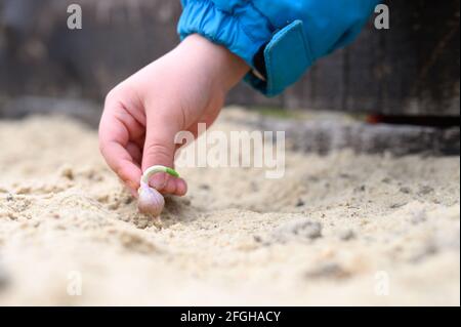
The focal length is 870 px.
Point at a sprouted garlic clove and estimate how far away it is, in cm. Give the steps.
Location: (151, 194)
Edge pixels: (147, 214), (159, 166)
Apparent size = √((159 - 147)² + (214 - 166)²) = 49 px
Actual size ≈ 2.7 cm
Depth = focal length × actual size / apparent size = 870 × 2.7 / 49 = 47.9 cm
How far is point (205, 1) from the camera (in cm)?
52.9
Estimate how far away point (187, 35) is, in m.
0.55
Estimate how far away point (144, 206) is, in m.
0.47
